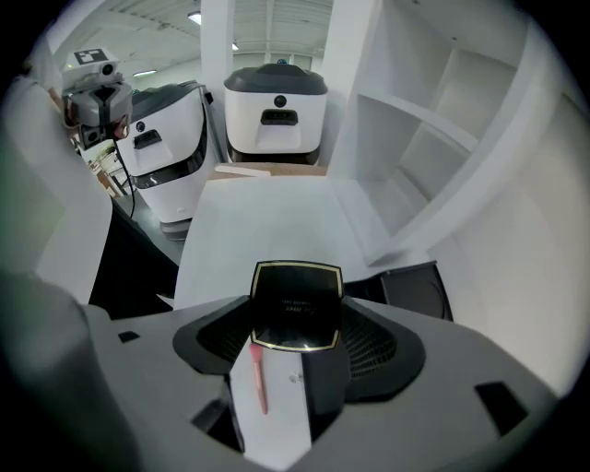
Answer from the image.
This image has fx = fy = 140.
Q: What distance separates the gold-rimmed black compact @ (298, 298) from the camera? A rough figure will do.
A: I'd say 86 millimetres.
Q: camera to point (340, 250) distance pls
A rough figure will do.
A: 275 millimetres or so.
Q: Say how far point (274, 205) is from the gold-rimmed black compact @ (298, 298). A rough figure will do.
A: About 270 millimetres apart.
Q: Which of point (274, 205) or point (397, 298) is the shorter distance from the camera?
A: Looks like point (397, 298).
